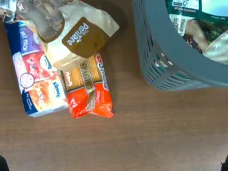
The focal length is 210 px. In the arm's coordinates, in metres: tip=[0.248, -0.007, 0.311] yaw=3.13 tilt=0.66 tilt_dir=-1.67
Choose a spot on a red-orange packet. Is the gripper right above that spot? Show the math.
Red-orange packet: pixel (89, 89)
Where the gripper would land: (109, 143)
Error right in the picture ≈ -0.041 m
Error up in the picture ≈ 0.098 m
Picture right, in the arm's axes = (cos(yaw), sin(yaw)) = (cos(3.13), sin(3.13)) = (-1.000, 0.012)
Picture up, in the arm's axes = (-sin(yaw), cos(yaw)) = (-0.012, -1.000)
Move = error right * picture right + error up * picture up = -0.041 * (-1.000, 0.012) + 0.098 * (-0.012, -1.000) = (0.040, -0.098) m
Goal = tip + move = (0.248, -0.007) + (0.040, -0.098) = (0.288, -0.105) m
Distance to move = sqrt(0.040^2 + (-0.098)^2) = 0.106 m
Lined up (within 0.02 m)? 0.106 >= 0.02, so no
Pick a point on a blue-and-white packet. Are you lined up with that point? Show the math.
Blue-and-white packet: pixel (34, 73)
Where the gripper would land: (109, 143)
Error right in the picture ≈ -0.137 m
Error up in the picture ≈ 0.120 m
Picture right, in the arm's axes = (cos(yaw), sin(yaw)) = (cos(3.13), sin(3.13)) = (-1.000, 0.012)
Picture up, in the arm's axes = (-sin(yaw), cos(yaw)) = (-0.012, -1.000)
Move = error right * picture right + error up * picture up = -0.137 * (-1.000, 0.012) + 0.120 * (-0.012, -1.000) = (0.136, -0.122) m
Goal = tip + move = (0.248, -0.007) + (0.136, -0.122) = (0.384, -0.129) m
Distance to move = sqrt(0.136^2 + (-0.122)^2) = 0.183 m
Lined up (within 0.02 m)? 0.183 >= 0.02, so no
